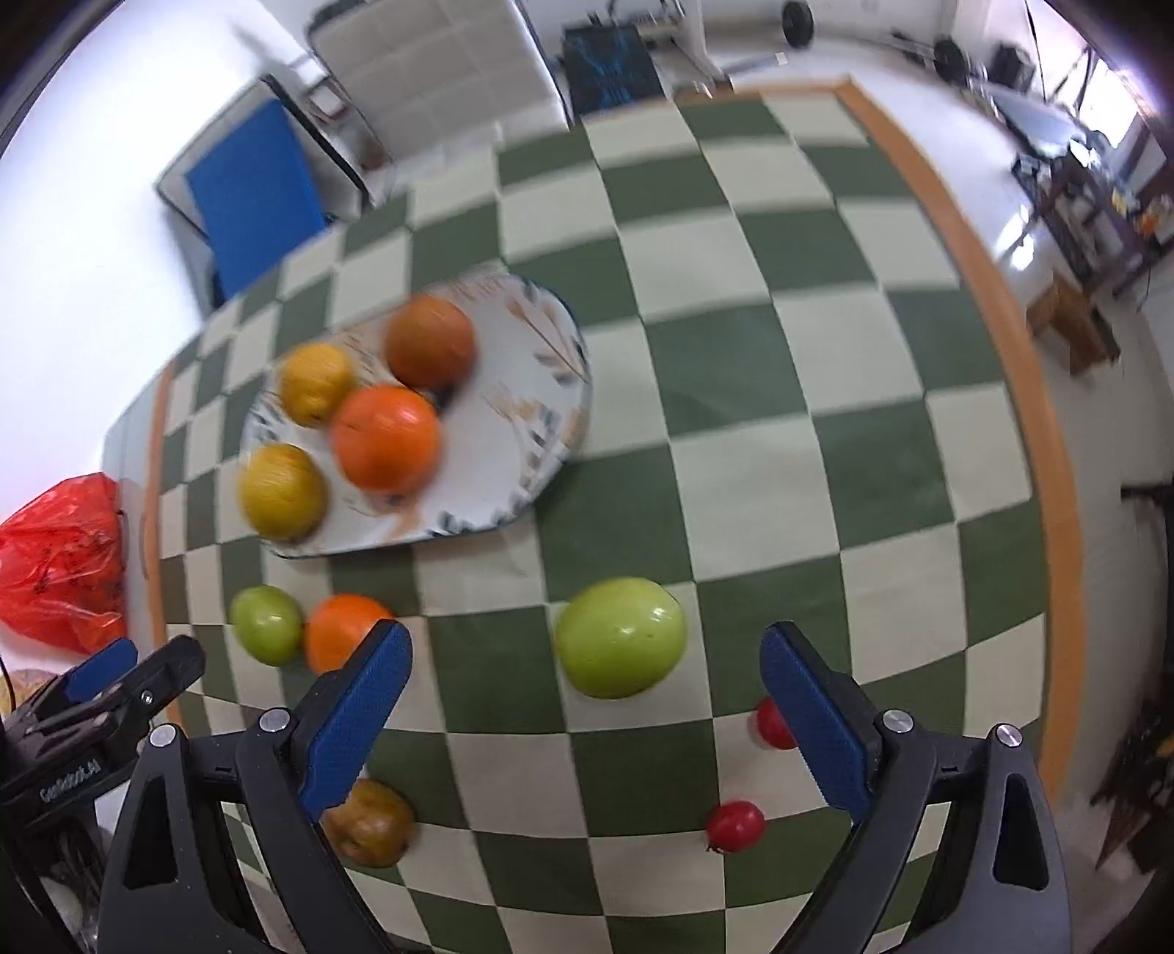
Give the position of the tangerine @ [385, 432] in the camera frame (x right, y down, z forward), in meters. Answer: (-0.101, -0.034, 0.214)
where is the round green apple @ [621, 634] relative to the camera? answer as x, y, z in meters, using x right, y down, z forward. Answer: (0.016, 0.057, 0.184)
